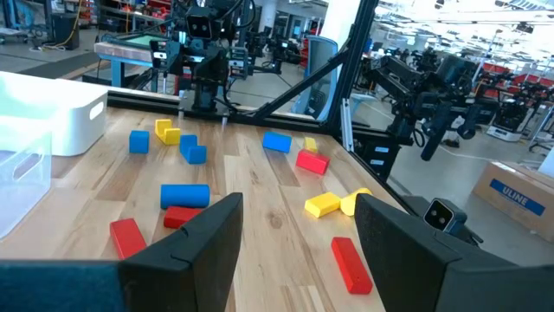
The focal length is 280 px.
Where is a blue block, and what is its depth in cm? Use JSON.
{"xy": [278, 141], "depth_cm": 63.4}
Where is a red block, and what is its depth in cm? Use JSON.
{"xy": [358, 282], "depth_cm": 30.4}
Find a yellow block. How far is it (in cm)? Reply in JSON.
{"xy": [324, 204], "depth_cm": 43.7}
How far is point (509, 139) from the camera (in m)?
3.95
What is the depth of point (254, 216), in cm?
39.6
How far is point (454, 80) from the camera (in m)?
0.84
